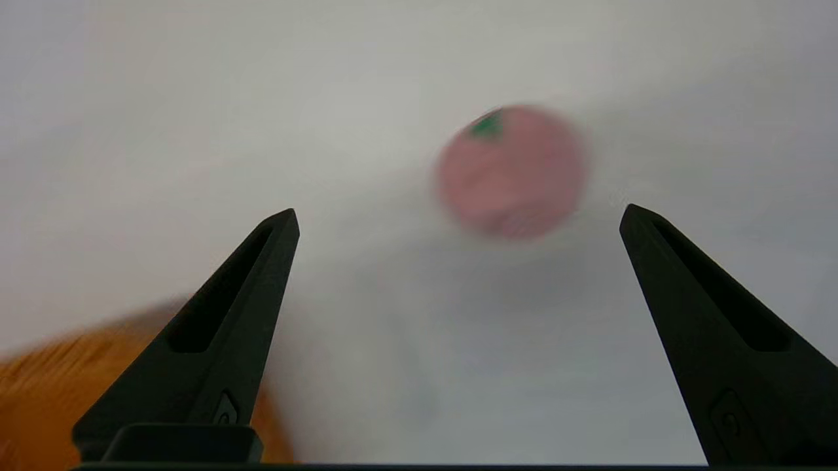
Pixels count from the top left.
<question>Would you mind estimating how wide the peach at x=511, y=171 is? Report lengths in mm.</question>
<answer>87 millimetres</answer>
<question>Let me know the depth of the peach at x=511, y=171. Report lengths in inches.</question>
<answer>10 inches</answer>
